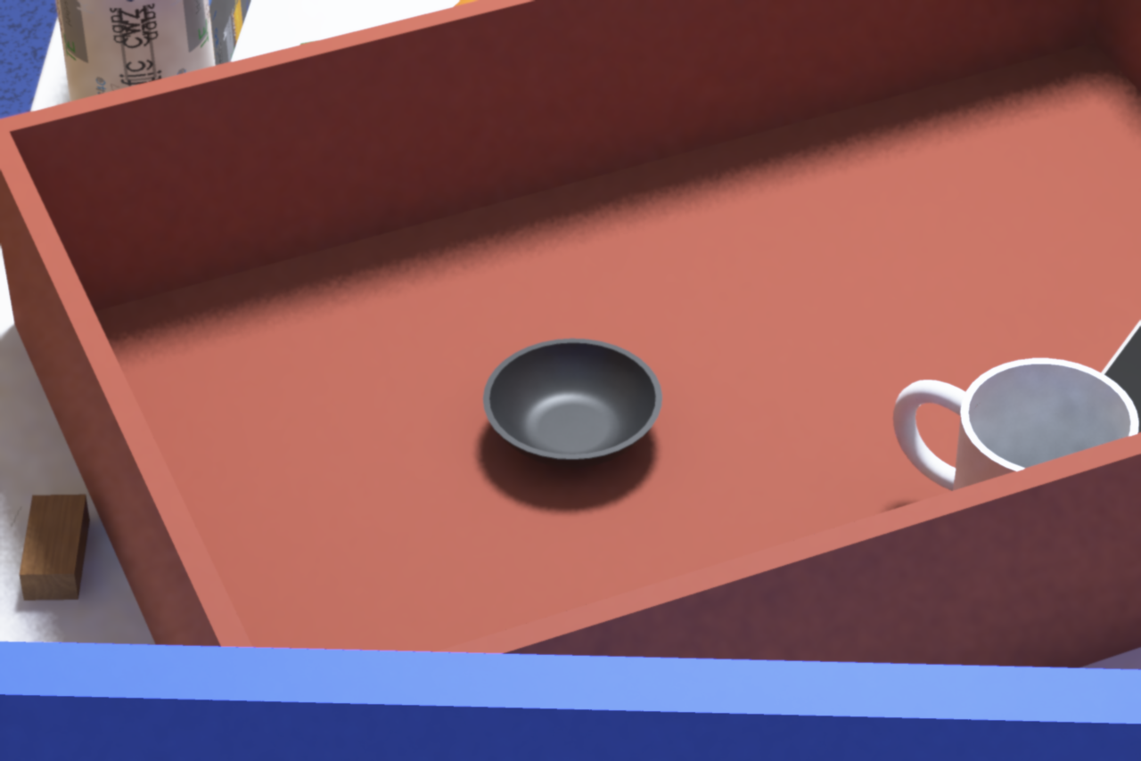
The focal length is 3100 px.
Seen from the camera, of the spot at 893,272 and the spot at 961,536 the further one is the spot at 893,272.
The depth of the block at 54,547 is 1.36 metres.
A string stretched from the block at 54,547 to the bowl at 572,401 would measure 0.25 metres.
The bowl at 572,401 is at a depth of 1.44 metres.
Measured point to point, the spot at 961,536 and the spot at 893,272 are 0.30 metres apart.
